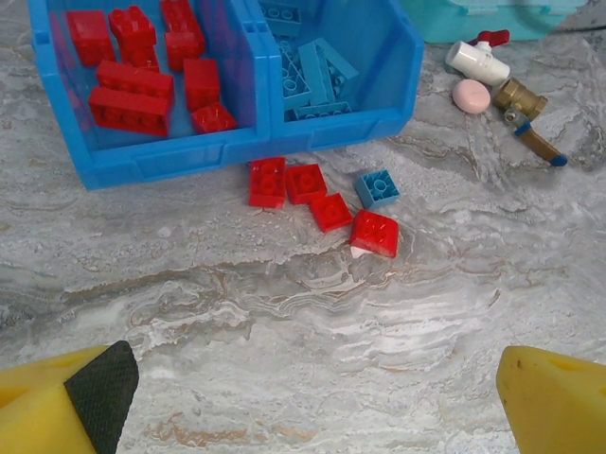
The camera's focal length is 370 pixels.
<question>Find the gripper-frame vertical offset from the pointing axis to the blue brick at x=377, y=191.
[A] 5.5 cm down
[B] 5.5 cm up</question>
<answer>[A] 5.5 cm down</answer>
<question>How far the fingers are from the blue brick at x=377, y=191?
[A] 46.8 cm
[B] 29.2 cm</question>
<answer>[B] 29.2 cm</answer>
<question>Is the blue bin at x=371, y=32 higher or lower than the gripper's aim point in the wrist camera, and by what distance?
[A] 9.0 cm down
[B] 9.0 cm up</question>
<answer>[B] 9.0 cm up</answer>
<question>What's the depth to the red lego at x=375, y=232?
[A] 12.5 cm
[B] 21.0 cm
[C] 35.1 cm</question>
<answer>[C] 35.1 cm</answer>
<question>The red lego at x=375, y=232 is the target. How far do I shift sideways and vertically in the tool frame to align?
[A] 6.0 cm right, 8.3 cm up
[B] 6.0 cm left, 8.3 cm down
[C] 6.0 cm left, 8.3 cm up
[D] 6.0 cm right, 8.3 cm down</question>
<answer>[D] 6.0 cm right, 8.3 cm down</answer>
